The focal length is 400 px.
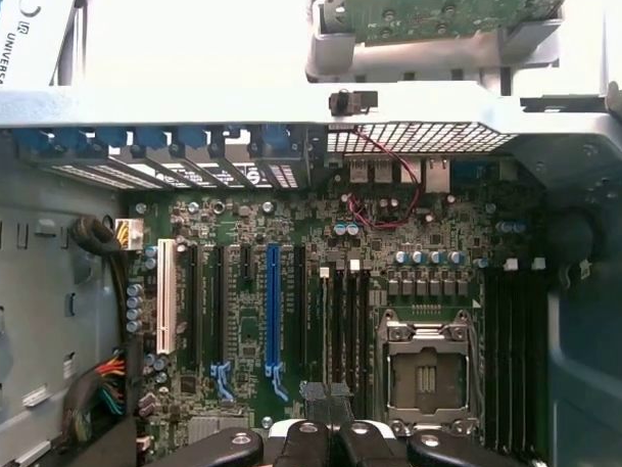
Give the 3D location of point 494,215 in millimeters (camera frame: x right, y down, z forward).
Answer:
(141, -14, 310)

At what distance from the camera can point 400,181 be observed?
0.286 m

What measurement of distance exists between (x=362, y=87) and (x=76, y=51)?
0.296m

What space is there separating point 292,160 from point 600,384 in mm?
236

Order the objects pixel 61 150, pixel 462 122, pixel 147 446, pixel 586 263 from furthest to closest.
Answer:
pixel 147 446
pixel 586 263
pixel 61 150
pixel 462 122

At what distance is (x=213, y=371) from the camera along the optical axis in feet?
0.971

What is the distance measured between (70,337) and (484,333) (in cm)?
29.2

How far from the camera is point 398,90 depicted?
16.3cm

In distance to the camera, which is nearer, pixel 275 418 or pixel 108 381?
pixel 108 381

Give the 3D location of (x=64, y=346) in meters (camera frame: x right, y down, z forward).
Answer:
(-0.155, 0.071, 0.248)

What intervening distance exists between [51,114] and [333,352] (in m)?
0.235

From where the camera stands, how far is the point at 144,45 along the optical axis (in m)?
0.336

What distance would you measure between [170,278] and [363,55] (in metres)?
0.234

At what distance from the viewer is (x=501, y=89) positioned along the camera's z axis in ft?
1.100

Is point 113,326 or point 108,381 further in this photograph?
point 113,326

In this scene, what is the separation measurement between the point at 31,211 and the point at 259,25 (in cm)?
22.7

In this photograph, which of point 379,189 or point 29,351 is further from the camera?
point 379,189

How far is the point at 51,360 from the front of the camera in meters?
0.236

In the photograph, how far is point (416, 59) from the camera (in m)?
0.331

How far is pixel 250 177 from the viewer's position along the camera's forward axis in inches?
10.53

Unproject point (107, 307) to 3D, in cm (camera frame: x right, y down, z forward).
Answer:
(-15.3, 5.5, 29.8)

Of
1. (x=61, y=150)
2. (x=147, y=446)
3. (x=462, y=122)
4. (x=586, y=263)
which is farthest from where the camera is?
(x=147, y=446)

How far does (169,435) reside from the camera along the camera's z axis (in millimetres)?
307
